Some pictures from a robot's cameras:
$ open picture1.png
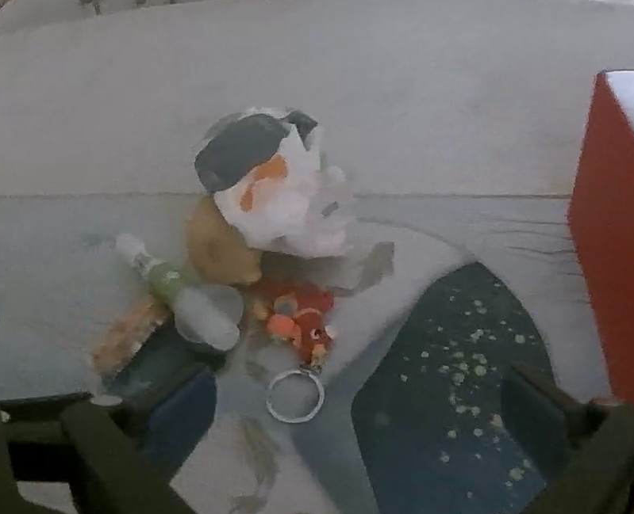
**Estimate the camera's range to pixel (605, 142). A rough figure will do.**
Seen from the camera, pixel (605, 142) lies at a depth of 26 centimeters.

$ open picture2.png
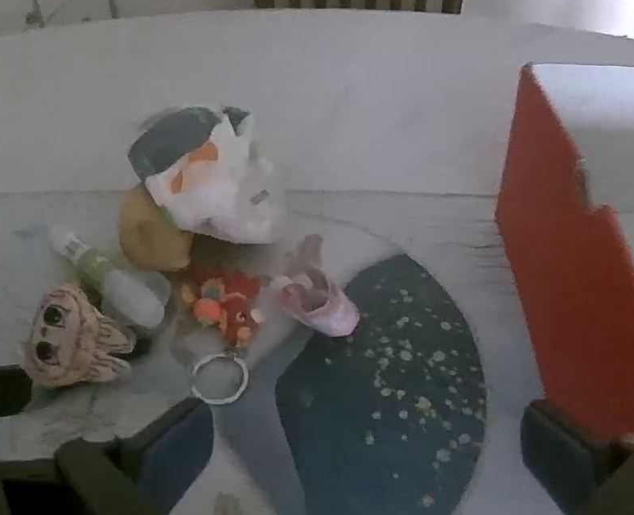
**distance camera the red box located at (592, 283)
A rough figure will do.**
The image puts the red box located at (592, 283) at a depth of 22 centimeters.

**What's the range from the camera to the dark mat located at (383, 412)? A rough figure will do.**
The dark mat located at (383, 412) has a depth from the camera of 27 centimeters.

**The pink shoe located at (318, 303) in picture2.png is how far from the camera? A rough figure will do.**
The pink shoe located at (318, 303) in picture2.png sits 30 centimeters from the camera.

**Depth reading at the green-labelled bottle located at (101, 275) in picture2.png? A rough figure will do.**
The green-labelled bottle located at (101, 275) in picture2.png lies at roughly 30 centimeters from the camera.

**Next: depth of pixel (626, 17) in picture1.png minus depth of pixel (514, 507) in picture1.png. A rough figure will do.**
Pixel (626, 17) in picture1.png is farther from the camera than pixel (514, 507) in picture1.png by 25 centimeters.

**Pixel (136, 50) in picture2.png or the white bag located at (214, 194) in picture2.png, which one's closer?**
Of the white bag located at (214, 194) in picture2.png and pixel (136, 50) in picture2.png, the shallower in depth is the white bag located at (214, 194) in picture2.png.

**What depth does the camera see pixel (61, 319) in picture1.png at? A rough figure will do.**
Judging by eye, pixel (61, 319) in picture1.png is 35 centimeters from the camera.

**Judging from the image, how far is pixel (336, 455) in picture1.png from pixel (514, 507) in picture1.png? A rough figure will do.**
The actual distance between pixel (336, 455) in picture1.png and pixel (514, 507) in picture1.png is close to 9 centimeters.

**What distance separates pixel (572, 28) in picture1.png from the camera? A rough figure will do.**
From the lens, pixel (572, 28) in picture1.png is about 48 centimeters away.

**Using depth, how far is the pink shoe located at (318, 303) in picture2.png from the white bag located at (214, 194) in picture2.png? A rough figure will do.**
Between the pink shoe located at (318, 303) in picture2.png and the white bag located at (214, 194) in picture2.png, the distance is 8 centimeters.

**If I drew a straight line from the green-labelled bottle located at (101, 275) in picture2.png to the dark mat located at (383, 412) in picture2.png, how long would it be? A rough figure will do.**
The green-labelled bottle located at (101, 275) in picture2.png and the dark mat located at (383, 412) in picture2.png are 16 centimeters apart.

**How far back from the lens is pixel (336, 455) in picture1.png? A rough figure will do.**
Pixel (336, 455) in picture1.png appears at a camera distance of 27 centimeters.

